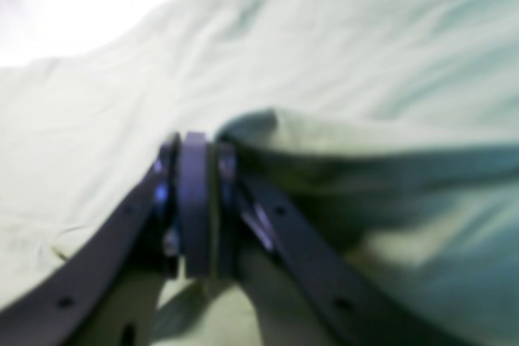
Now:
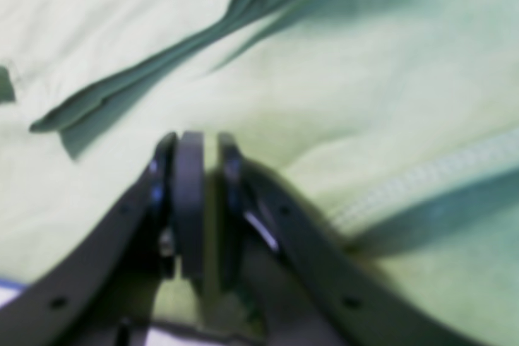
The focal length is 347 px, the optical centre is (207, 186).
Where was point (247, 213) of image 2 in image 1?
on the gripper
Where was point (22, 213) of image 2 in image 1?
hidden
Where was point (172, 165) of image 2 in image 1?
on the gripper
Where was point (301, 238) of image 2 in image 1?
on the gripper
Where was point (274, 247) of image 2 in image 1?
on the gripper
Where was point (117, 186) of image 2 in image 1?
hidden
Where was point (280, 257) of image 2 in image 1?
on the gripper
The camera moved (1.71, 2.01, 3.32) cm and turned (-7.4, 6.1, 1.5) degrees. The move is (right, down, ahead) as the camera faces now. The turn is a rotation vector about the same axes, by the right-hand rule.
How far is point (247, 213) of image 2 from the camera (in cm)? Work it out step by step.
In image 1: it moves with the camera, so can't triangulate
Depth ≈ 8.8 cm
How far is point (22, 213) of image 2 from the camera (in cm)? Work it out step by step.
In image 1: hidden, so can't triangulate
Depth ≈ 15.5 cm
